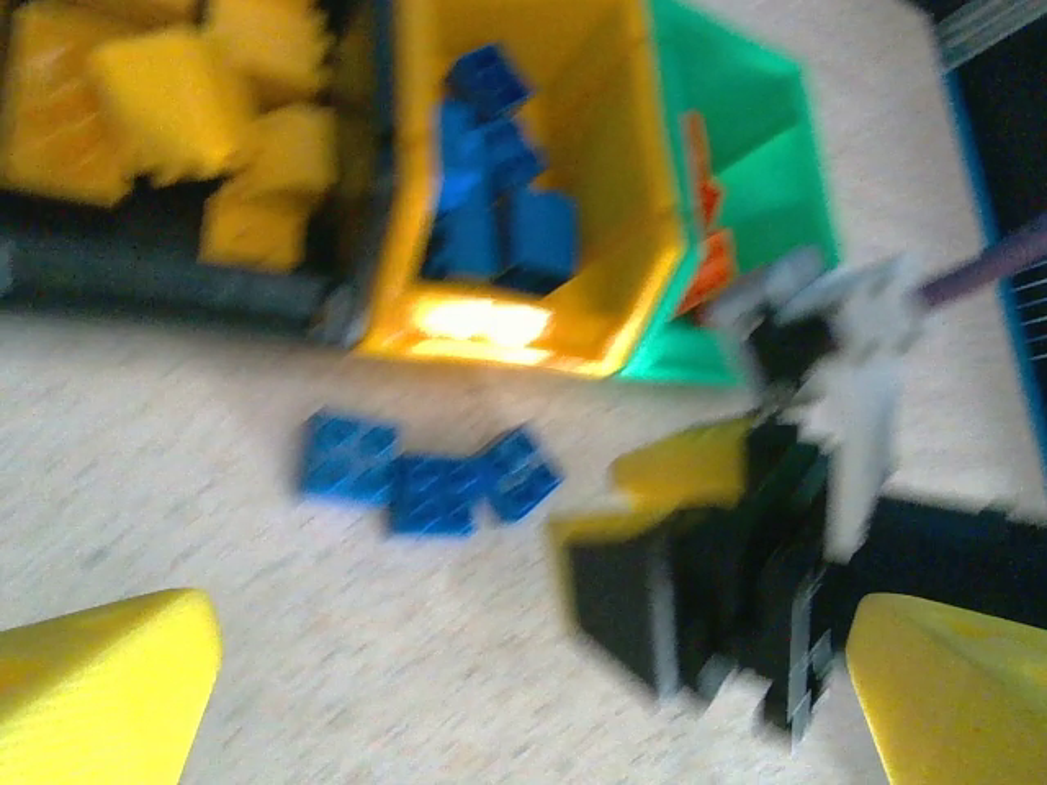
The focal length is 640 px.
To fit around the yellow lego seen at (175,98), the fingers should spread 4.4 cm.
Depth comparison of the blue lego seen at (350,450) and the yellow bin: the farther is the yellow bin.
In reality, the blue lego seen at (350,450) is 3.3 cm wide.
